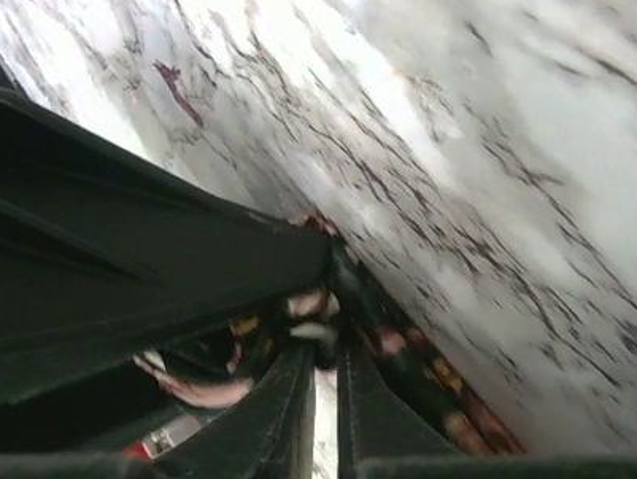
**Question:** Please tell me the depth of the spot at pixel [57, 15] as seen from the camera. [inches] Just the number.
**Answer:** 10.6

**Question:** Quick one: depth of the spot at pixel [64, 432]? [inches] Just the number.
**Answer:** 6.1

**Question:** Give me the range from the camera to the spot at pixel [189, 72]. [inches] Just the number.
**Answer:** 6.7

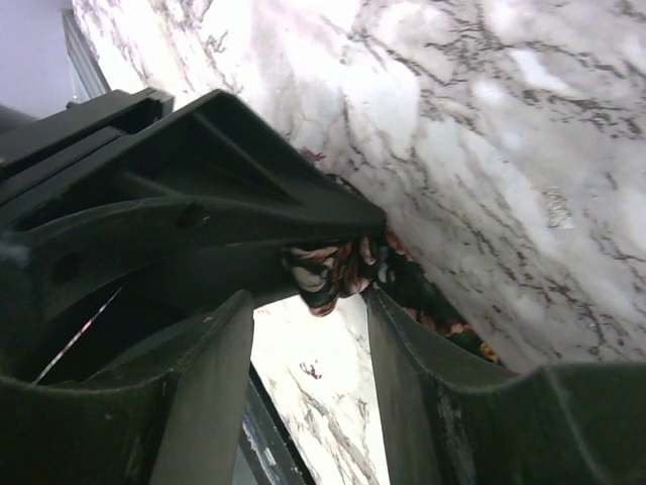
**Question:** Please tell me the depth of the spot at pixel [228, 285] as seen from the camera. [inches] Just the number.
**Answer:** 6.1

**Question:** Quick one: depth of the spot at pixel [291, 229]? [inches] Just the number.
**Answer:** 5.1

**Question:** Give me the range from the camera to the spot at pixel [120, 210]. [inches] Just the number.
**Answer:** 3.5

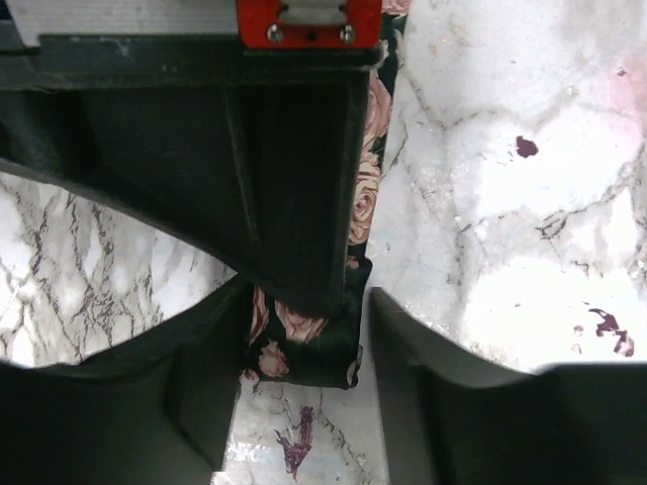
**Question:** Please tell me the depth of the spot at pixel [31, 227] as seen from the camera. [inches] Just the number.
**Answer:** 5.9

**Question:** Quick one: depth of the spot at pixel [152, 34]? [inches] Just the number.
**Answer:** 2.2

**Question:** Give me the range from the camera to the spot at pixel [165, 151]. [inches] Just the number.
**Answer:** 3.3

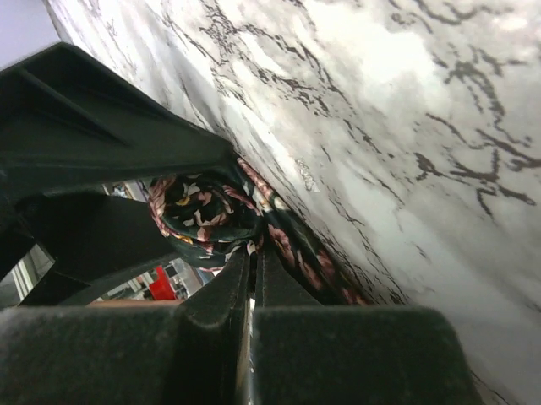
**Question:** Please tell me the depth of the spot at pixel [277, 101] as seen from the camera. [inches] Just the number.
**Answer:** 3.7

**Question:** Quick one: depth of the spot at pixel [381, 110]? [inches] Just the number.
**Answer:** 2.6

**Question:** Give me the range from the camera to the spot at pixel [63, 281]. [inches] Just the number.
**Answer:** 6.5

